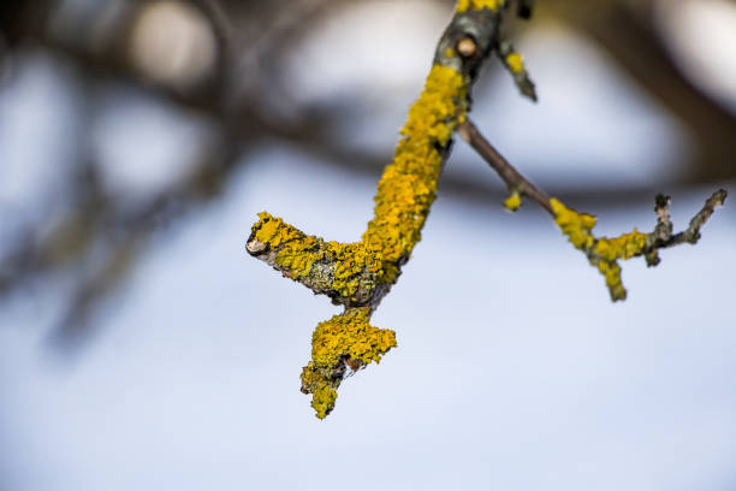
The distance separating the crusty lichen growth at column 375, row 244 and the small twig at column 503, row 165 is roughly 0.04m.
The camera sees the crusty lichen growth at column 375, row 244 at a depth of 0.30m.
Straight-line distance, the spot at pixel column 346, row 362 to the spot at pixel column 443, row 141: 0.07m.
The camera is separated from the small twig at column 503, row 165 by 0.28m.
The estimated depth of the spot at pixel column 346, row 362 from the camera is 0.29m.
